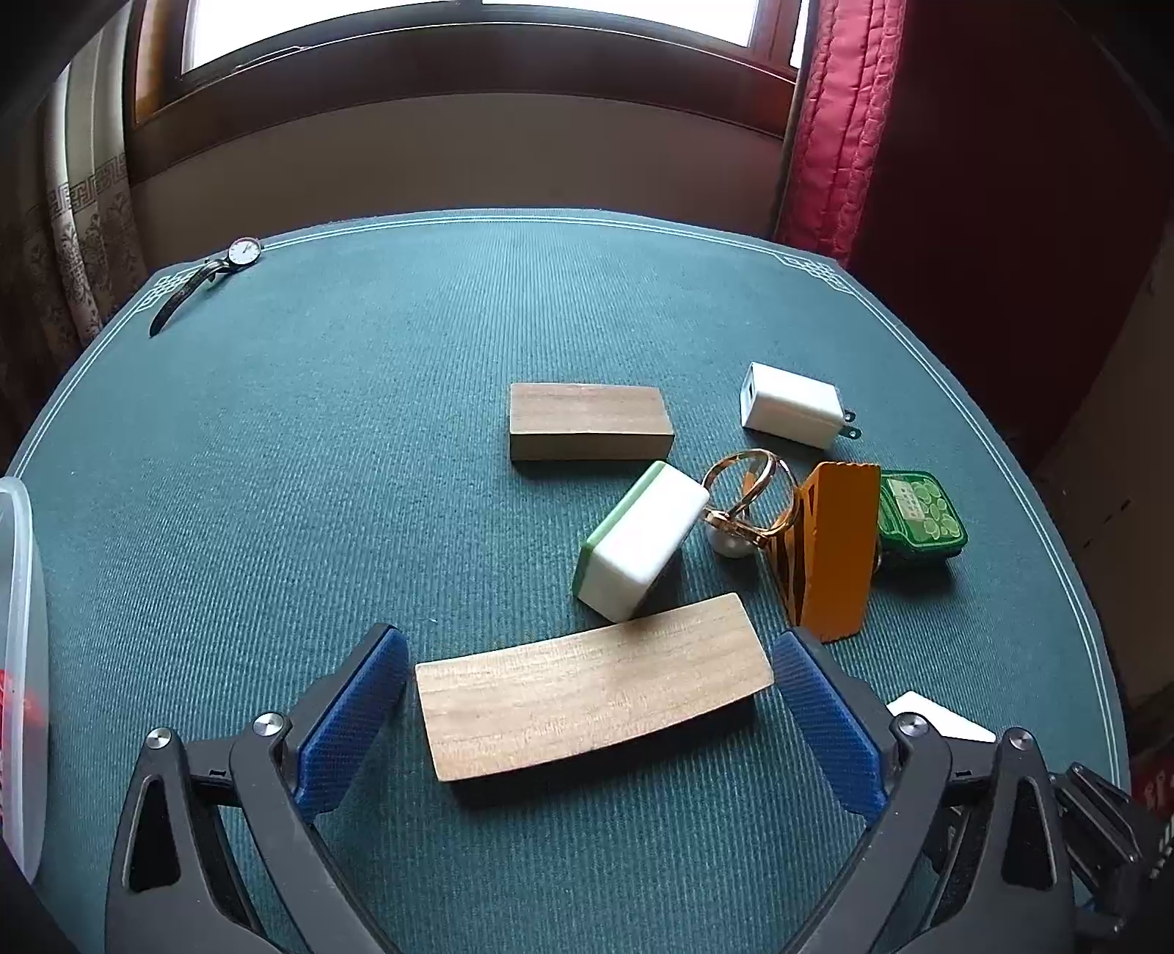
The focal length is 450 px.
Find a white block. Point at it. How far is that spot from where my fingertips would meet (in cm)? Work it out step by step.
Where the fingertips would meet: pixel (585, 613), depth: about 13.1 cm
White block: pixel (637, 538), depth: about 11.1 cm
Ahead = object depth - fingertip depth = 11.1 - 13.1 = -2.0 cm
Right of the fingertips: about 1.3 cm
Down from the fingertips: about -2.4 cm
Total distance = sqrt(ahead^2 + right^2 + down^2) = sqrt((-2.0)^2 + 1.3^2 + (-2.4)^2) = 3.4 cm
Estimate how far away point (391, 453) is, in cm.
15.4
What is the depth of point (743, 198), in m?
0.56
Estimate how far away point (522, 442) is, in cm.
15.1
